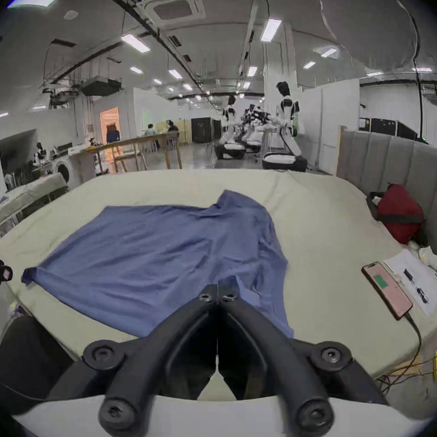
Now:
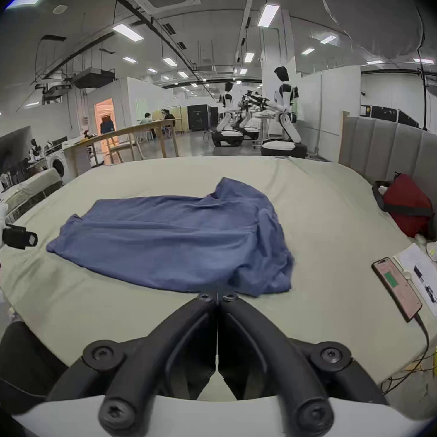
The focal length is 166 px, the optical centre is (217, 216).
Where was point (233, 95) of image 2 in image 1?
[236, 108]
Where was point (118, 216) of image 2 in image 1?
[127, 221]
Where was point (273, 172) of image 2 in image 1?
[272, 185]
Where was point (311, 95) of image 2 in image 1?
[311, 108]
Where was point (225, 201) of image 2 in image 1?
[226, 210]
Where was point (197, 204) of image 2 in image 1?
[200, 213]
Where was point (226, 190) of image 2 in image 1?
[228, 201]
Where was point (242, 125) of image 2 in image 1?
[244, 139]
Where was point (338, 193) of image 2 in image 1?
[333, 204]
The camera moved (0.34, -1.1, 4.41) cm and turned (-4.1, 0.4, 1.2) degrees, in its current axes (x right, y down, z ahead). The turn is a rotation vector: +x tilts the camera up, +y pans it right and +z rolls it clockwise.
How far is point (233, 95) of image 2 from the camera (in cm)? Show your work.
In image 1: (236, 108)
Lens distortion: too large to triangulate
Estimated depth ≈ 309.7 cm
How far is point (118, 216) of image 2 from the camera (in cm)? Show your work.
In image 1: (127, 221)
Lens distortion: too large to triangulate
Estimated depth ≈ 45.1 cm
